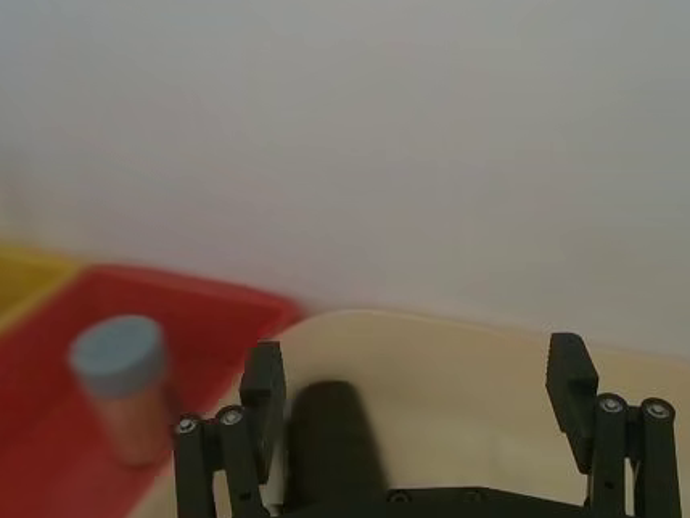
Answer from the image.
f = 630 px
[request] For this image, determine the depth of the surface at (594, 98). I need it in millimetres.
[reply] approximately 276 millimetres
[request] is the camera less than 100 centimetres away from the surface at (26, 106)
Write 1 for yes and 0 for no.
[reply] 1
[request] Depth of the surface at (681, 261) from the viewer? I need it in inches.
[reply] approximately 12 inches
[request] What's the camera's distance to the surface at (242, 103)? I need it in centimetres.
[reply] approximately 36 centimetres
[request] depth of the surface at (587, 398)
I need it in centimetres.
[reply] approximately 15 centimetres
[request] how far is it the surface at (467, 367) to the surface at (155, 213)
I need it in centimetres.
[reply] approximately 23 centimetres
